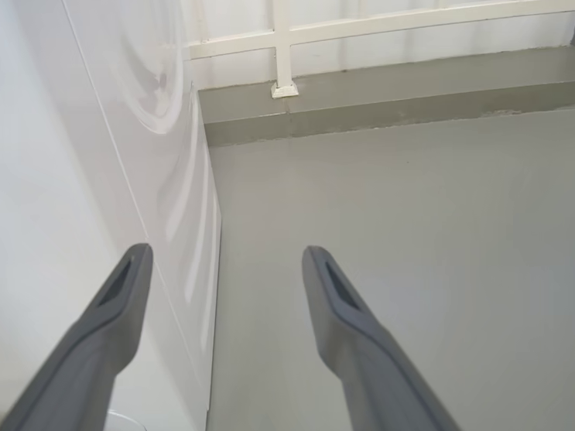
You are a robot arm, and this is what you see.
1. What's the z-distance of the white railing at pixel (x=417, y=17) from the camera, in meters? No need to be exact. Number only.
0.91
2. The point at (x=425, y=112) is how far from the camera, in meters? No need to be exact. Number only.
1.00
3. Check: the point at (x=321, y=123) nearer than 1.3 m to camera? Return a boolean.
true
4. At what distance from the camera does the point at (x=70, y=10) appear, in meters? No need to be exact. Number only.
0.18
